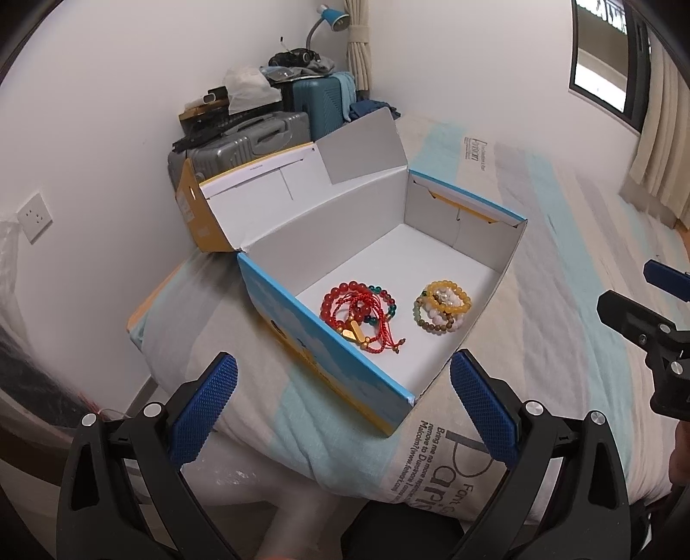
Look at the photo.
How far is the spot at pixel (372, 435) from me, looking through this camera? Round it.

24 centimetres

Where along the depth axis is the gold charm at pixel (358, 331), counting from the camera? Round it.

32 centimetres

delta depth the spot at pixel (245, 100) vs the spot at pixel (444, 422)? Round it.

36 centimetres

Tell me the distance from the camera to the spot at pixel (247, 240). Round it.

28 centimetres

